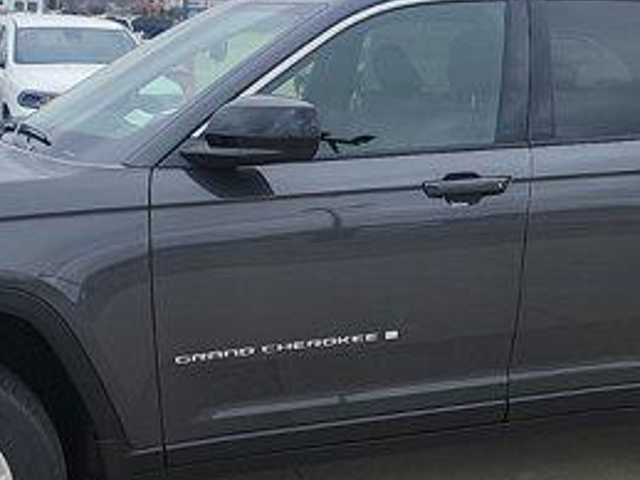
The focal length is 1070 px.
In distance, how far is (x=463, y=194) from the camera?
3225 millimetres

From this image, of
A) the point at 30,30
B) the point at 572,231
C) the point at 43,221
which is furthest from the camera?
the point at 30,30

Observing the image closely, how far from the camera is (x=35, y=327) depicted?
283cm

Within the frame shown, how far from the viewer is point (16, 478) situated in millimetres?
2855

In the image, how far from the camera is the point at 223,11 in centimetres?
393

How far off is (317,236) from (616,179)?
3.41 feet

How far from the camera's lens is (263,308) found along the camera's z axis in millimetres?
3031

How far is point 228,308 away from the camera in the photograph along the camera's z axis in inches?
118

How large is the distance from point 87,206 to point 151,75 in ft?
2.89

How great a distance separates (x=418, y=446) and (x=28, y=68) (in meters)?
8.42

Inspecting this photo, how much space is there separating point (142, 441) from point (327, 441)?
0.57 m

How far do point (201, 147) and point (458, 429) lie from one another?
1244 millimetres

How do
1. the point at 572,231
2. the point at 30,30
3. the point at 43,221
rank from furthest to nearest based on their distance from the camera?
the point at 30,30 > the point at 572,231 > the point at 43,221

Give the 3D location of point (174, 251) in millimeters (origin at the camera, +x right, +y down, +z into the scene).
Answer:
(-402, 30, 2920)

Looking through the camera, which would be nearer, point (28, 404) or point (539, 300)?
point (28, 404)

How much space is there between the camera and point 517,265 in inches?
131

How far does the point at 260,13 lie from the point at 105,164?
3.06 feet

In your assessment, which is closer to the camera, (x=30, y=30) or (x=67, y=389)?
(x=67, y=389)

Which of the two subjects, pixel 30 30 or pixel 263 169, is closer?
pixel 263 169

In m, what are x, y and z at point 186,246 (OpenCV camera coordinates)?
(-0.37, 0.02, 2.93)

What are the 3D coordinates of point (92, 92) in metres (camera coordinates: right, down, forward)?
(-0.80, -0.52, 3.74)

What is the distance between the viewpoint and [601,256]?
3.45 metres

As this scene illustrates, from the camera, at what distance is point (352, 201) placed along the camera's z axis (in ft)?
10.2
